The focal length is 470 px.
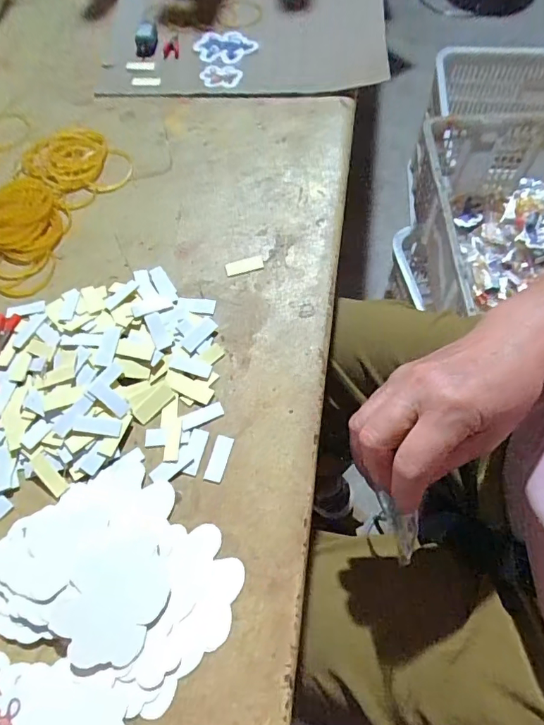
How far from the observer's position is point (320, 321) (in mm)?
337

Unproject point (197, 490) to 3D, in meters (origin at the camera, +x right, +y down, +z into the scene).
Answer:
(-0.046, 0.079, 0.288)

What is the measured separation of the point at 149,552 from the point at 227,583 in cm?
4.8

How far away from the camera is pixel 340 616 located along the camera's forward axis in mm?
347

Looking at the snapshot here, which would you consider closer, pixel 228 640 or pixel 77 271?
pixel 228 640

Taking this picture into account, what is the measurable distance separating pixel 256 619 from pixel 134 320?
0.670ft

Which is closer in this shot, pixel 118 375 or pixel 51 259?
pixel 118 375

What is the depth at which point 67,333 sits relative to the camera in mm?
322

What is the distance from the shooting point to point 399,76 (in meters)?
1.196

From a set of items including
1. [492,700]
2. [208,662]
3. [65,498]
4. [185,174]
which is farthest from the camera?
[185,174]

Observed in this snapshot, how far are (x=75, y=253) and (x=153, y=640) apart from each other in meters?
0.278

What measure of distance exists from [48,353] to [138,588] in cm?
16.2

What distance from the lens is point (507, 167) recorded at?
870 millimetres

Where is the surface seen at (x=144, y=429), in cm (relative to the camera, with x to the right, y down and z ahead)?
(-8.3, 4.3, 30.5)

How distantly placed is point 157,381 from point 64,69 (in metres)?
0.328

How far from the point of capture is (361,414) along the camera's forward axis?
30.0 centimetres

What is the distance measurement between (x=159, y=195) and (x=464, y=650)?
1.374 feet

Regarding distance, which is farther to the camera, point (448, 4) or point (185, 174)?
point (448, 4)

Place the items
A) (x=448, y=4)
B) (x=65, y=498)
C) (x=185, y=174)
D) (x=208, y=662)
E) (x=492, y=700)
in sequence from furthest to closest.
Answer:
(x=448, y=4) → (x=185, y=174) → (x=492, y=700) → (x=65, y=498) → (x=208, y=662)

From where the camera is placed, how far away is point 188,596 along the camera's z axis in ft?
0.859

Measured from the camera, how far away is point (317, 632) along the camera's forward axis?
341mm

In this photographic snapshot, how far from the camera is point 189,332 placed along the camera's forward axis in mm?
330

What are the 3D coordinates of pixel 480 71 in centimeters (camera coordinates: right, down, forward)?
(46.5, -65.1, 104.7)
